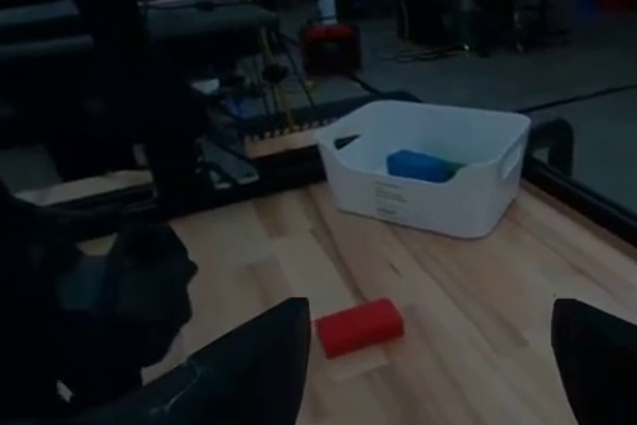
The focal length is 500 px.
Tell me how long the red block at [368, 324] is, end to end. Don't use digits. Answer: Six centimetres
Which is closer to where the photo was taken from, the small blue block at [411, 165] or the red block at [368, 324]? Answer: The red block
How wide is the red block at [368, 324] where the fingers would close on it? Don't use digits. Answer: Three centimetres
